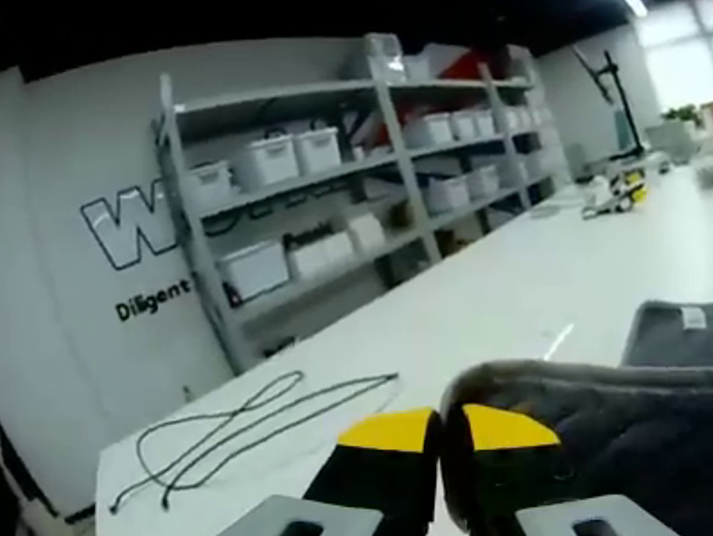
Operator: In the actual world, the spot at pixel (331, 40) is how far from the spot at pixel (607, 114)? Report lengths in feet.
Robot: 14ft
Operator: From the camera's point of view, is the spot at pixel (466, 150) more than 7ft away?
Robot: yes
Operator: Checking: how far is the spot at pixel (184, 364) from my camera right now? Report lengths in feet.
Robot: 7ft
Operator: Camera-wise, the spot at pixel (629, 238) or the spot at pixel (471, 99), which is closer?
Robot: the spot at pixel (629, 238)
